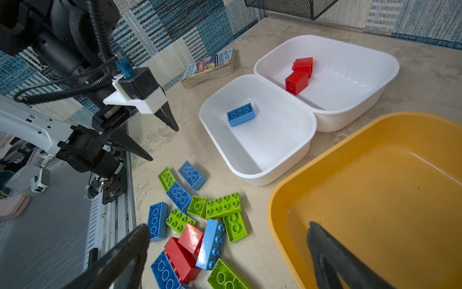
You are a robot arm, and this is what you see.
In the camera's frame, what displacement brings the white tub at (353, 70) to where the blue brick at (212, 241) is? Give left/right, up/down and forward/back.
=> 11.0 inches to the left, 11.0 inches down, 3.2 inches back
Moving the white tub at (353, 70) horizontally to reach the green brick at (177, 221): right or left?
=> Left
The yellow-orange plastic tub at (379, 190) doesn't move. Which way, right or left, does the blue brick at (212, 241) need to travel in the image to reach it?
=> Right
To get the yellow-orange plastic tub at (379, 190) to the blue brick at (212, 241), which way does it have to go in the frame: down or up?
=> Down
